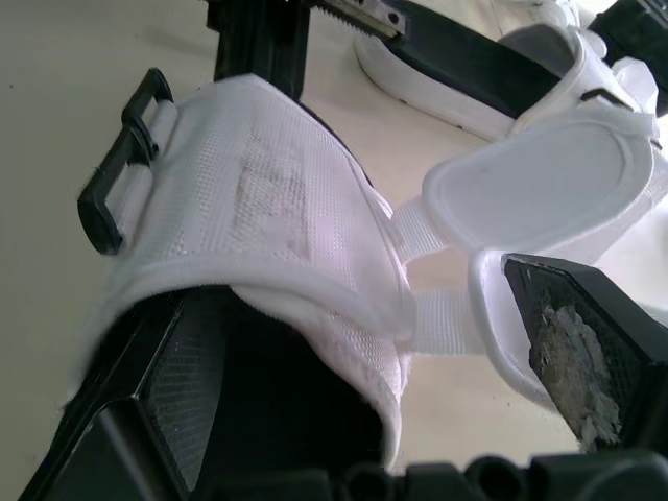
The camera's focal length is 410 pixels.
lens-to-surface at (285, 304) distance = 7.3 centimeters
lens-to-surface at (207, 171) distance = 8.6 centimeters
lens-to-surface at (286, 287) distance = 7.4 centimeters
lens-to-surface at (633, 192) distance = 12.4 centimeters
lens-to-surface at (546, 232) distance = 12.1 centimeters
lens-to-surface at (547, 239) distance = 12.0 centimeters
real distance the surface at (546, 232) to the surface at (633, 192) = 3.1 centimeters
